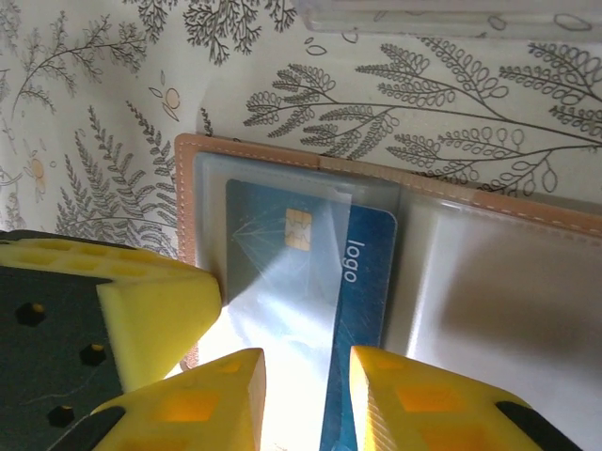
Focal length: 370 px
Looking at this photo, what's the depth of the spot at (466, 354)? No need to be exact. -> 9 cm
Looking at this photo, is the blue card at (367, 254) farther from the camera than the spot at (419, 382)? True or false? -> true
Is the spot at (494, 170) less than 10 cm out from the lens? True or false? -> true
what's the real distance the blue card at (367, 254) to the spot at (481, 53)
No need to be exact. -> 5 cm
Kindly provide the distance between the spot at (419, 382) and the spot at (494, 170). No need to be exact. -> 5 cm
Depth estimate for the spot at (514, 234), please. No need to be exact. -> 8 cm
